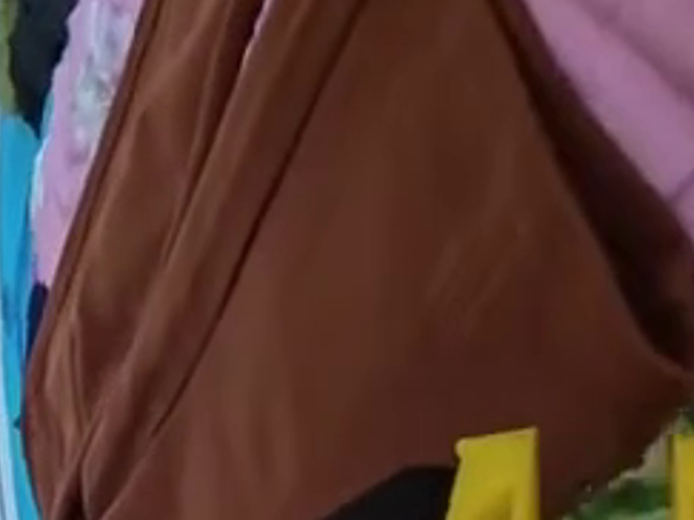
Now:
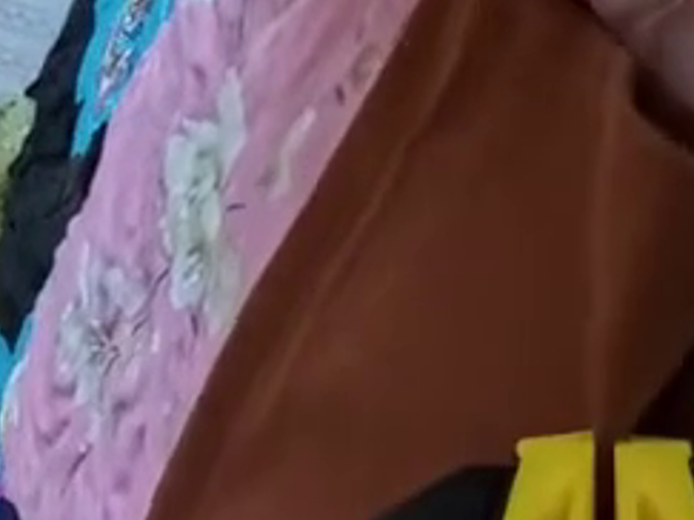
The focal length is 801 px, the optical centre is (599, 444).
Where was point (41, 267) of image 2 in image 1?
[57, 42]
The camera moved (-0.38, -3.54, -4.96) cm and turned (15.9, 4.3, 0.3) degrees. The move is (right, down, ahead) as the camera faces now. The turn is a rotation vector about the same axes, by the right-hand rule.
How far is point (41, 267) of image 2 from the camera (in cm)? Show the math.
In image 1: (57, 42)
Lens distortion: too large to triangulate
Depth ≈ 94.1 cm
